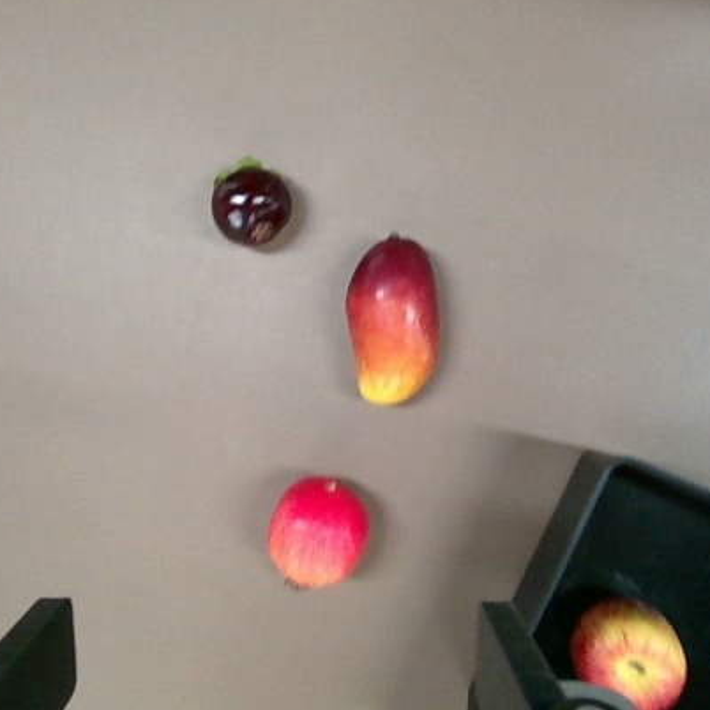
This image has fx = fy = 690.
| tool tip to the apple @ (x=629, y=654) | 0.386 m |
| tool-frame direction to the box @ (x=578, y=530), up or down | down |
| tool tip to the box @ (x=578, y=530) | 0.315 m |
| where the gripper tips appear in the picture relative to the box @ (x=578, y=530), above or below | below |
